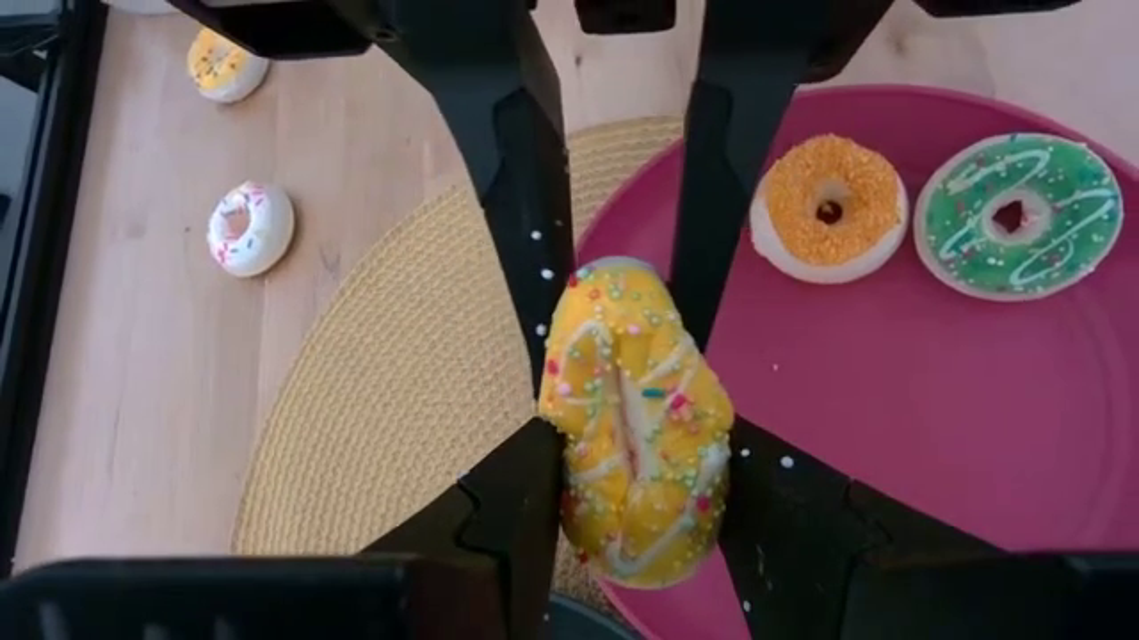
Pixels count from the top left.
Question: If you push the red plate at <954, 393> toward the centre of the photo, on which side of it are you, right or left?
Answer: right

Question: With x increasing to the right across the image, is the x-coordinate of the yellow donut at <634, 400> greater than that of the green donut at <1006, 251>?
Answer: no

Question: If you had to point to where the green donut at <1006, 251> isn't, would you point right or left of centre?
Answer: left

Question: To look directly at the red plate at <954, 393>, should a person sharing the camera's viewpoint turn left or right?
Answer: right

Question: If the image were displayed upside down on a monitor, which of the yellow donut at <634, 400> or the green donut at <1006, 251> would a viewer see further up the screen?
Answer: the yellow donut

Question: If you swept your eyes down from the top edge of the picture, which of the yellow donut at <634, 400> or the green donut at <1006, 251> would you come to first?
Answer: the green donut

